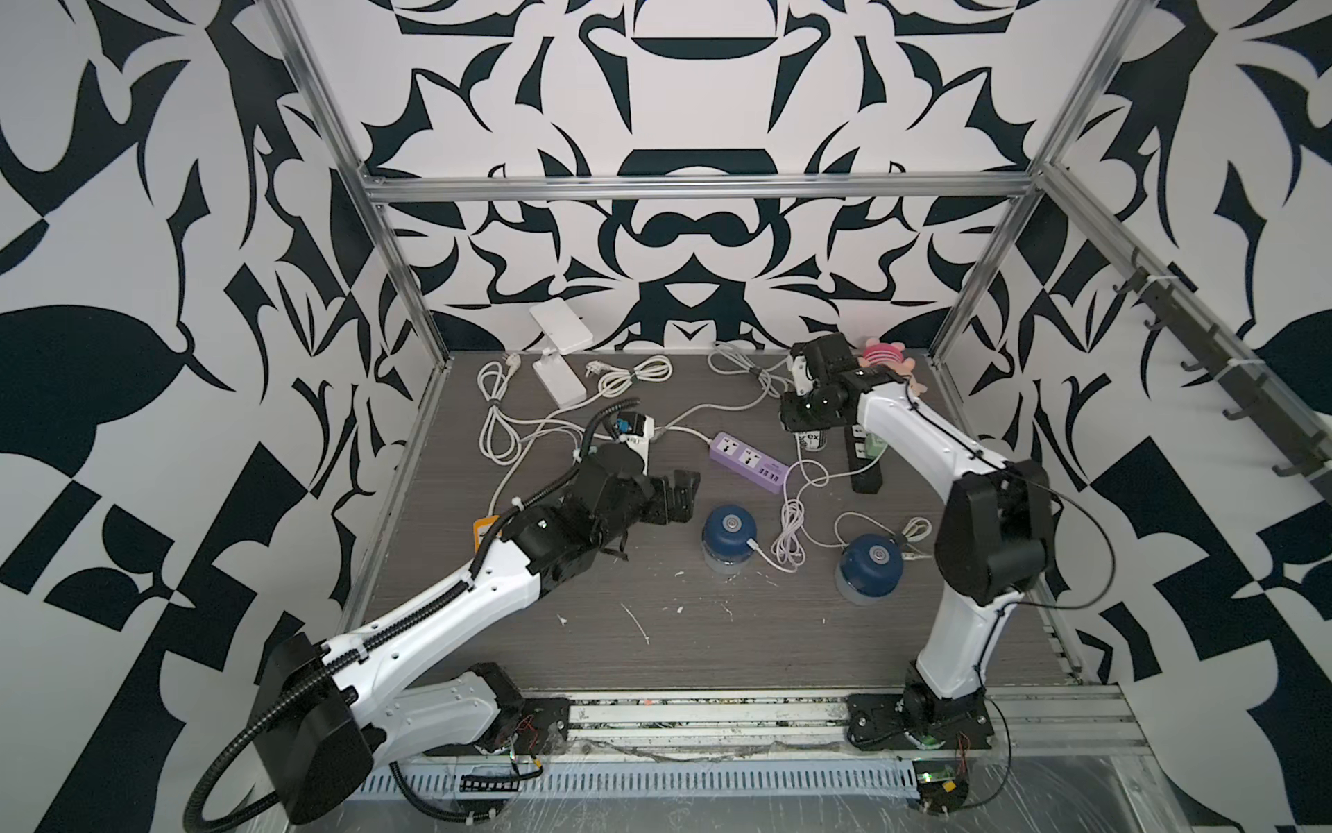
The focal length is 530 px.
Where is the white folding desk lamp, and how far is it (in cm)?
(565, 334), 91.3 cm
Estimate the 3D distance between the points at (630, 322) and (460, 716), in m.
0.828
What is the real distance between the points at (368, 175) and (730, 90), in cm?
63.5
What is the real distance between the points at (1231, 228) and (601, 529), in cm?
82.6
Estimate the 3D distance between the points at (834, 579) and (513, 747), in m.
0.548
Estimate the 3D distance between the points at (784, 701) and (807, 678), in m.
0.049
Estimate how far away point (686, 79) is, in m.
0.815
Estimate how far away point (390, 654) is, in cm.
42.9
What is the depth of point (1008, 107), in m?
0.865
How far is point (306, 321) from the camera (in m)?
0.813
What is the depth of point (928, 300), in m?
1.163
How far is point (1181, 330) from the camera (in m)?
0.663
